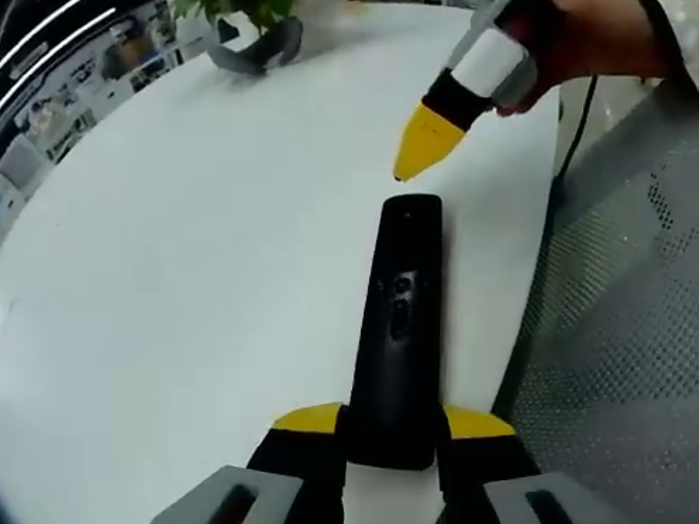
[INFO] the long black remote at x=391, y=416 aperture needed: 3.4 cm
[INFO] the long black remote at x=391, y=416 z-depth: 10.2 cm
